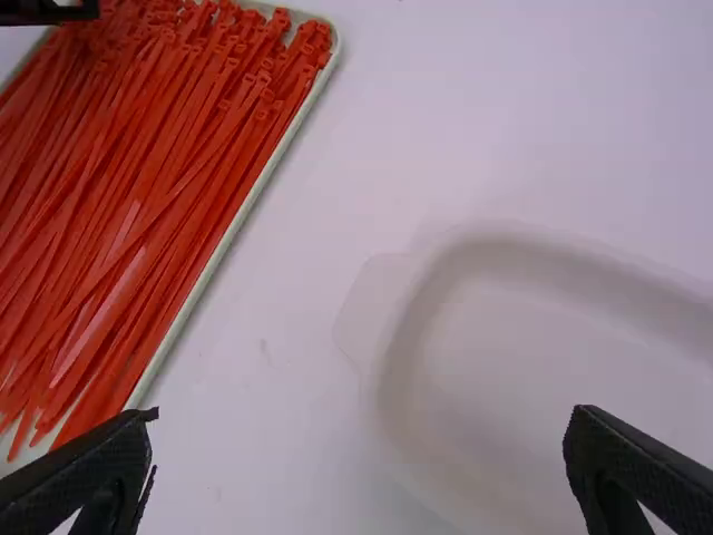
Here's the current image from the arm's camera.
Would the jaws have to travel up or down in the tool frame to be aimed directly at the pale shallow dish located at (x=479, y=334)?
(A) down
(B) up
(A) down
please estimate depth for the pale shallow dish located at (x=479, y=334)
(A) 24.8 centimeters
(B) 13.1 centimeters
(A) 24.8 centimeters
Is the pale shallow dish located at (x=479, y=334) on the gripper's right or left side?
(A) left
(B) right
(B) right
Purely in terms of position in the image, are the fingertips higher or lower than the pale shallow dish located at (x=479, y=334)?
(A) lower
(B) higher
(A) lower
